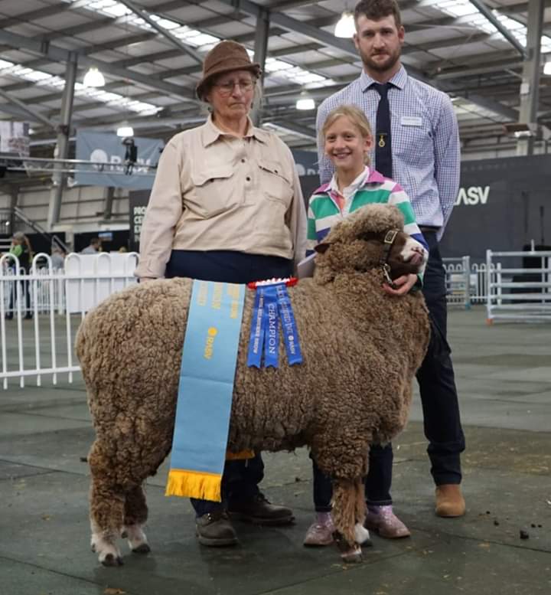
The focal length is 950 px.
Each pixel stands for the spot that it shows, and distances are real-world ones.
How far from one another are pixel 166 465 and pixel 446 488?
68.9 inches

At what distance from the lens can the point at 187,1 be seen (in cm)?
2345

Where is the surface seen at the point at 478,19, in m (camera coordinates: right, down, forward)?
(5.19, -7.10, 24.17)

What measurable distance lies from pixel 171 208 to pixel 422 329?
1097mm

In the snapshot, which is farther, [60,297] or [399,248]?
[60,297]

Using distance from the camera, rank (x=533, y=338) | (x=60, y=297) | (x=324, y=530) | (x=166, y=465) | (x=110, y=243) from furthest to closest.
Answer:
(x=110, y=243) > (x=533, y=338) > (x=60, y=297) > (x=166, y=465) > (x=324, y=530)

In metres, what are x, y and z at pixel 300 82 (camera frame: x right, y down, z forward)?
(0.82, -7.12, 31.33)

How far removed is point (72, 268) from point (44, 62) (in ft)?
67.7

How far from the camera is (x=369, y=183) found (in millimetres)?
3709

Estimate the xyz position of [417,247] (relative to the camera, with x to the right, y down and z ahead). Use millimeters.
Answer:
(523, -183, 3482)

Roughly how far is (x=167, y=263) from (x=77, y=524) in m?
1.17

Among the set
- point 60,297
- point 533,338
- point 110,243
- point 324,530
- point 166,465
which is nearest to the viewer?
point 324,530

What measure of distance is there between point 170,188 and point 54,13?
23.1 meters

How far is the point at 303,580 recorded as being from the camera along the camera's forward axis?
10.5ft

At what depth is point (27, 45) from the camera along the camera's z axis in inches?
1050

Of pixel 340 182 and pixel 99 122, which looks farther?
pixel 99 122

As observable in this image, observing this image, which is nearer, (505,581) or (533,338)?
(505,581)

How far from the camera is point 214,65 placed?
147 inches

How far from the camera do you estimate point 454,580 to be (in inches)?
124

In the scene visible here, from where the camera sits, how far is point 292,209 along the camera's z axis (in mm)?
3979

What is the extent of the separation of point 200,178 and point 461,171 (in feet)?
66.1

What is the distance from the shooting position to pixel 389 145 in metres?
3.96

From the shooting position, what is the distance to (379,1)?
153 inches
